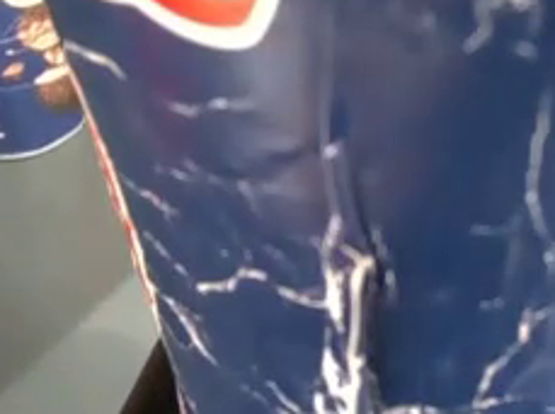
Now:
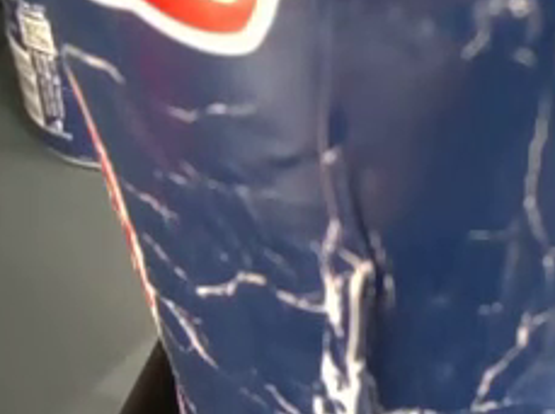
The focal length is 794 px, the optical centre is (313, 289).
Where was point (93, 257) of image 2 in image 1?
[14, 267]
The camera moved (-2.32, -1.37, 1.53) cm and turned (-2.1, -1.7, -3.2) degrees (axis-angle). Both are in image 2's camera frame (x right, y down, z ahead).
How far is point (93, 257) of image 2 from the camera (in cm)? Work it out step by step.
In image 1: (14, 267)
Lens distortion: small
Corrected for the turn = (14, 267) rotated by (2.1, 1.7, 3.2) degrees = (42, 222)
Parallax in x = 42 − 93 = -51 px
Pixels from centre = 42 − 313 = -271 px
Depth = (focal length × move right − pixels from centre × move ahead) / parallax = (794 × (-2.32) − (-271) × 1.53) / (-51) = (-1842.08 − (-414.63)) / (-51) = -1427.45 / (-51) = 28.0 cm
